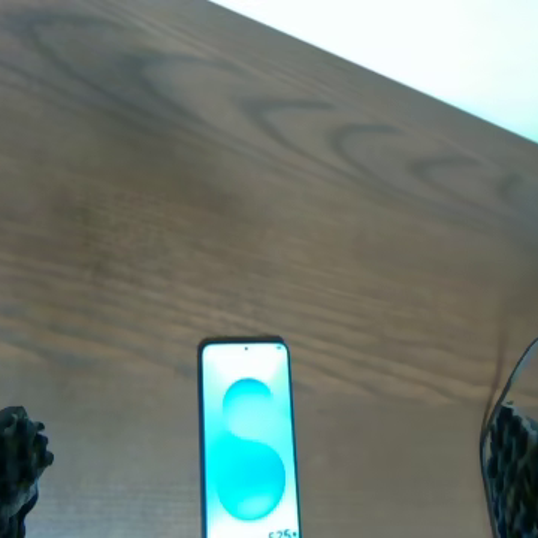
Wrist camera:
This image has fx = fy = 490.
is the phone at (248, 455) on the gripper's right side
no
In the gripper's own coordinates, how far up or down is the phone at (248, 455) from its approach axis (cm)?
down: 20.9 centimeters
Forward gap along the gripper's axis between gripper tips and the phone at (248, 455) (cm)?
approximately 19.1 centimeters
